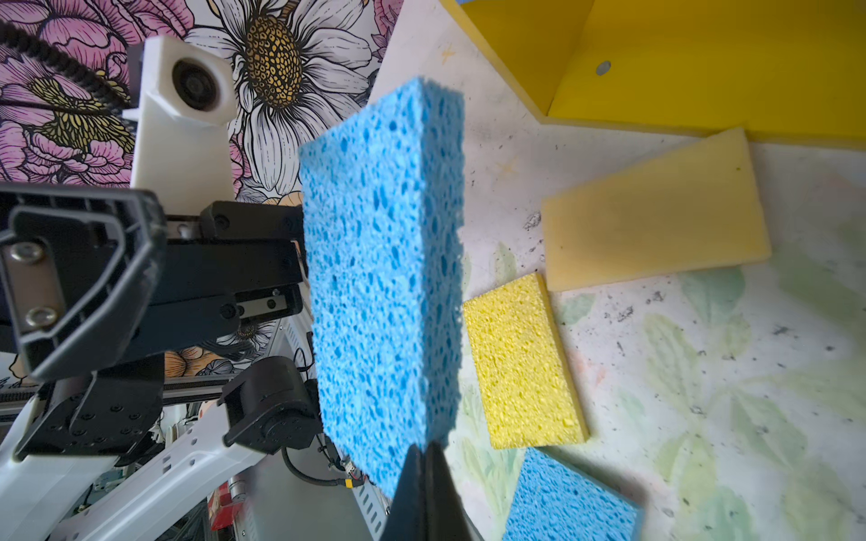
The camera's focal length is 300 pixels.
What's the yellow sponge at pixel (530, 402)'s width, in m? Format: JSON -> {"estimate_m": 0.08}
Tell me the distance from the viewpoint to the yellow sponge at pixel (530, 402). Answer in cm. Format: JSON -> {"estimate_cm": 24}
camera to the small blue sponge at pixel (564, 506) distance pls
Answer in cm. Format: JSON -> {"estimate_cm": 21}
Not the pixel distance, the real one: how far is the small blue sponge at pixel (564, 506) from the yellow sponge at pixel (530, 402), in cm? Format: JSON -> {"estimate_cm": 6}
